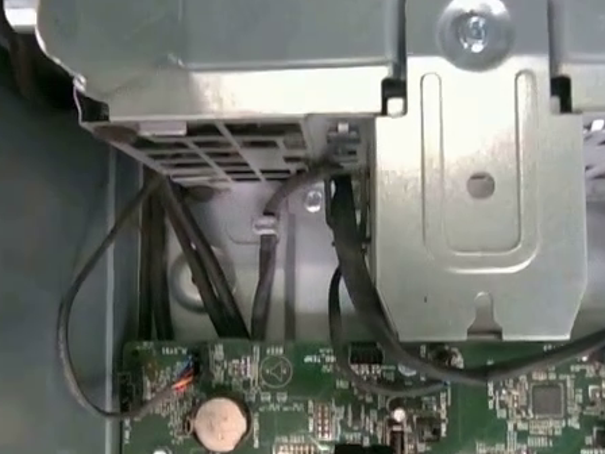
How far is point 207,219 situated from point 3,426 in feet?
0.365

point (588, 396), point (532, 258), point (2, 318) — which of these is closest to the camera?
point (532, 258)

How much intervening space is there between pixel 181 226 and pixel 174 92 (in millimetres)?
92

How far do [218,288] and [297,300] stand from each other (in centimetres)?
3.3

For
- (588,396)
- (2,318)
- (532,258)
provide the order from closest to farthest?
1. (532,258)
2. (2,318)
3. (588,396)

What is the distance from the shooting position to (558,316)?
0.390 feet

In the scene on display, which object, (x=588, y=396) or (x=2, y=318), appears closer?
(x=2, y=318)

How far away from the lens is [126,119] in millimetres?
134

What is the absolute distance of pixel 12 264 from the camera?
14.7cm

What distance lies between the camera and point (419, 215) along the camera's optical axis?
4.86 inches

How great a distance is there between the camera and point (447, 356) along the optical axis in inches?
7.80

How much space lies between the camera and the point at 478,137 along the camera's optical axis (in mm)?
124

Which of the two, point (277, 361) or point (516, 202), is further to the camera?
point (277, 361)

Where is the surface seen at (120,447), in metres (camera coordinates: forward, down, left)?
(0.206, 0.086, 0.071)

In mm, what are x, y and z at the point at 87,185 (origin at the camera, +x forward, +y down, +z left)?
(190, -14, 75)

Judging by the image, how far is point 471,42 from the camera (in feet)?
0.414

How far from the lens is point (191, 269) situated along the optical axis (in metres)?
0.218

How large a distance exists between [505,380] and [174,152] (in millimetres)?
144

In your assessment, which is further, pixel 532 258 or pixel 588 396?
pixel 588 396

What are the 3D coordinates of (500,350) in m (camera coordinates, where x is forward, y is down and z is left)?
(0.197, 0.047, -0.075)

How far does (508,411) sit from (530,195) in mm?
109

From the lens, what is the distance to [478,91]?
0.125 meters

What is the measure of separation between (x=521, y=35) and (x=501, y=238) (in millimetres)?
48
